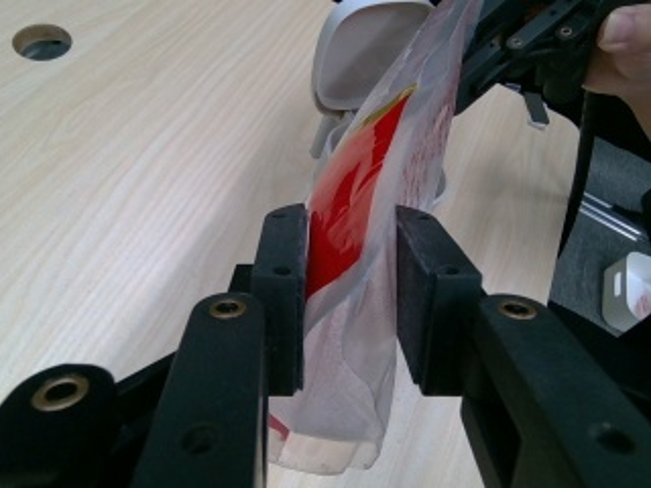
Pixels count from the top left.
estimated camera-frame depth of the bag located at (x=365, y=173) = 0.107 m.
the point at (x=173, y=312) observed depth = 0.315 m.
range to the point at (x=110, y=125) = 0.376 m.
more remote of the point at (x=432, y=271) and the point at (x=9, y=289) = The point at (x=9, y=289).
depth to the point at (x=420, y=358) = 0.089 m.
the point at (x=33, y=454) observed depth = 0.051 m.
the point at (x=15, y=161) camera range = 0.341 m.
